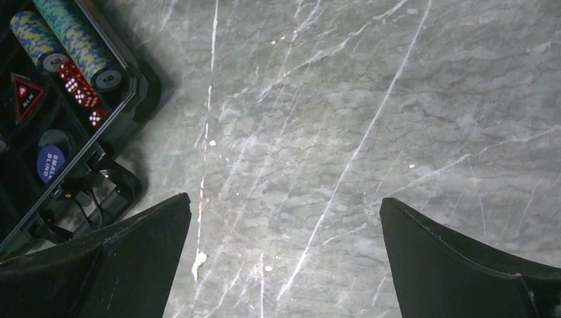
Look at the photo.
Range to the surface at [196, 121], in inches? A rough figure will do.

14 inches.

Estimate the depth separation of the surface at [418, 159] relative to the surface at [177, 237]. Use inches. A rough figure will do.

6 inches.

Can you tell me which is farther away, the surface at [293, 159] or the surface at [98, 257]?

The surface at [293, 159].

